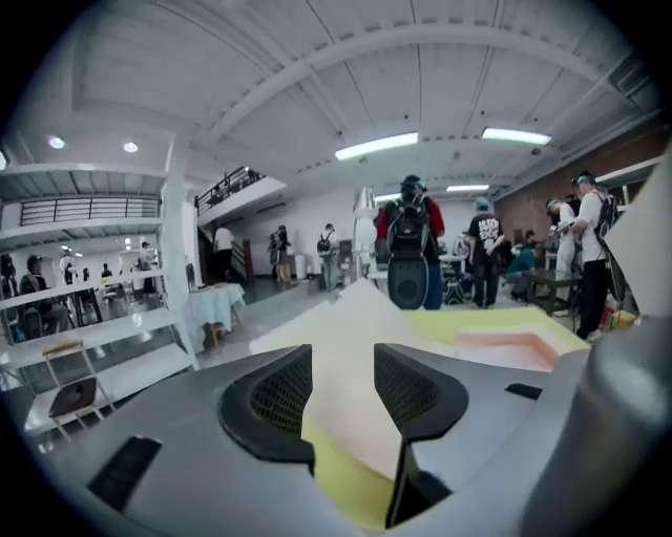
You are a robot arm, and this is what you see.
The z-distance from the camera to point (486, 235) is 175 centimetres.
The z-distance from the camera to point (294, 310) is 300 centimetres.
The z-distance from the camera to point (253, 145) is 207 centimetres.
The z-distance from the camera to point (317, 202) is 450 centimetres.
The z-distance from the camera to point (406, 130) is 201 centimetres.
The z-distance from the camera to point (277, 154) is 248 centimetres.
